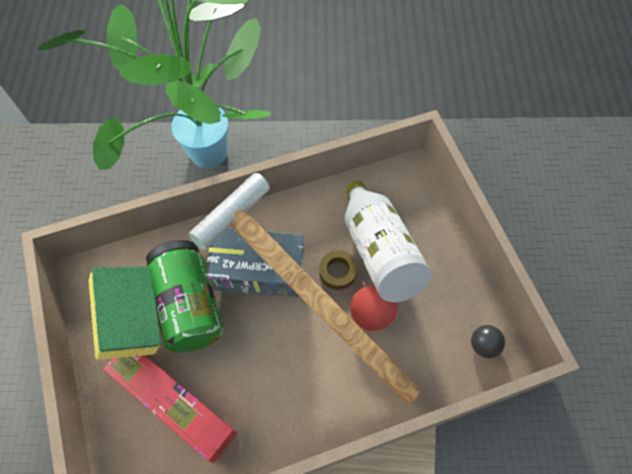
Q: I'd like to know the distance between the bottle at pixel (385, 245) and the box at pixel (173, 405). Give it in cm. Just the number.
A: 32.2
Q: Straight-line distance, the hammer at pixel (297, 279) to the point at (459, 270)? Give it in cm. Just the number.
A: 25.7
Q: What's the distance to the bottle at pixel (385, 245) from the camera position? Give it in cm. Just the number.
A: 68.6
Q: Checking: how far is the box at pixel (173, 405) from my camera right now? Give it in cm. Just the number.
A: 67.0
Q: Camera-to-hammer at pixel (297, 279) range? Give it in cm. Just the number.
A: 65.9
Q: Tell me how far into the scene the ball at pixel (488, 341) sits, measured from the camera. Give it in cm. Just the number.
A: 69.9
Q: Order the point at (164, 225) and the point at (551, 345) by distance to the camera: which is closest?
A: point at (551, 345)
Q: Estimate how far from the lens the point at (459, 270) is. Give it in cm. Just the number.
A: 78.5
